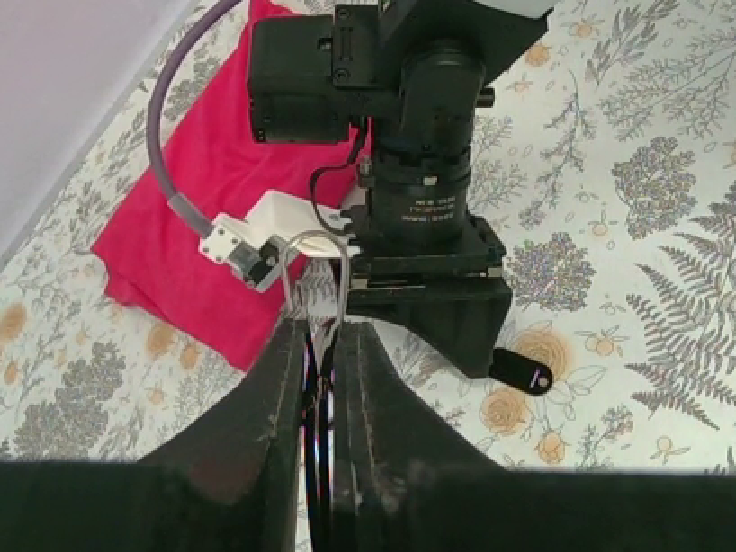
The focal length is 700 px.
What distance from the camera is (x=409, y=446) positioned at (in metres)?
0.082

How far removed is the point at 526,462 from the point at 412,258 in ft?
0.538

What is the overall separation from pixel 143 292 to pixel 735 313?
0.460 meters

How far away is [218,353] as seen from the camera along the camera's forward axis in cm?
58.0

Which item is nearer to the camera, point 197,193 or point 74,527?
point 74,527

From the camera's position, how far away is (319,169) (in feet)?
1.826

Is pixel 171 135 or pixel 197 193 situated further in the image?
pixel 171 135

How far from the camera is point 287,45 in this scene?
342 mm

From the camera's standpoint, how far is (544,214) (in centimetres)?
50.0

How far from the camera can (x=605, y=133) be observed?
0.500 m

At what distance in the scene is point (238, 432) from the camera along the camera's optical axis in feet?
0.278

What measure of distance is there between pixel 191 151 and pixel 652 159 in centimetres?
39.8

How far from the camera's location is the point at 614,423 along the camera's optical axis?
0.439m

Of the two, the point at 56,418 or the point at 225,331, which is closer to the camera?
the point at 225,331

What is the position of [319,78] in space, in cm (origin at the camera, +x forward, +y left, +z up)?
(33.5, 2.4, 9.6)

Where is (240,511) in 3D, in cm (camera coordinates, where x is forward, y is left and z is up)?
(4.2, 0.8, -1.4)

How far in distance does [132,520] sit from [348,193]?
54.3cm

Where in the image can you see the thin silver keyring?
(323, 418)
